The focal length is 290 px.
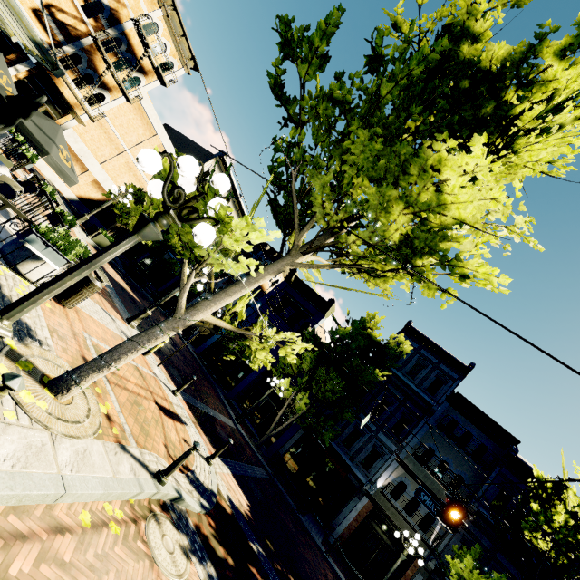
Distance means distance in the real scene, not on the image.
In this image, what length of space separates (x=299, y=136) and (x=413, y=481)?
68.5ft

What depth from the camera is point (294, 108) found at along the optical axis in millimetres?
3959

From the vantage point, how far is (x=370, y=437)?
19250 millimetres

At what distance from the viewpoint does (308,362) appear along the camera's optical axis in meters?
17.6

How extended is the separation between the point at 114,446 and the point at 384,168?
6064mm

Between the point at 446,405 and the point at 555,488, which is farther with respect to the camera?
the point at 446,405

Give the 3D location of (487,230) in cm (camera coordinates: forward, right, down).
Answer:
(588, 400, -120)

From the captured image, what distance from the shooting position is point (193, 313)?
4848mm

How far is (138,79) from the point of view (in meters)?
18.8

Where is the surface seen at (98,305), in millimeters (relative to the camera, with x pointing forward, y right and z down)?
(9484, -6269, 519)

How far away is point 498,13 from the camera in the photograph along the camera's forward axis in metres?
4.00

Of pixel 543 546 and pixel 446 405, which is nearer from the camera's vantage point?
pixel 543 546

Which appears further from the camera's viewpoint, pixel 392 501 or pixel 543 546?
pixel 392 501

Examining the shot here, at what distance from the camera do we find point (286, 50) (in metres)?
3.50

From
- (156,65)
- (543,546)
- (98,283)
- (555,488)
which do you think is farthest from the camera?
(156,65)

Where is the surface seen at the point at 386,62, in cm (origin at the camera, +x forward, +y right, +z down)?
(329, 110, -258)

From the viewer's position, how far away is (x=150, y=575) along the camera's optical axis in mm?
3791

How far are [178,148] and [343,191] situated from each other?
3450cm

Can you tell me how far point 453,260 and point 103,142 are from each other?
25875 millimetres

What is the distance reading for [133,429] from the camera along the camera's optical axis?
5824 millimetres

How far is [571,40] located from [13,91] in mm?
12471

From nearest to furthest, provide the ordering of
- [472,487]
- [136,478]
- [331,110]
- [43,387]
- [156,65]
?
[331,110]
[43,387]
[136,478]
[472,487]
[156,65]

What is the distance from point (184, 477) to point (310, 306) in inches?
778
